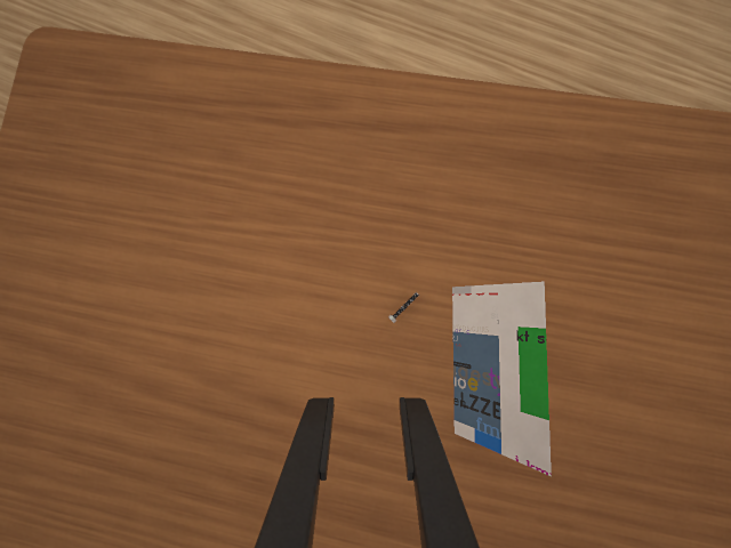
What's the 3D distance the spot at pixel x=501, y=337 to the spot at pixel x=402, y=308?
roughly 5.1 centimeters
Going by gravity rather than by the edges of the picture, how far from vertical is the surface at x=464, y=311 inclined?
roughly 33°
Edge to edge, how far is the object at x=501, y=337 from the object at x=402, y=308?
roughly 1.8 centimeters
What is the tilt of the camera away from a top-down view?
roughly 7°
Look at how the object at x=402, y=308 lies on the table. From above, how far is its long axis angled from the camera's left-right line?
roughly 45°
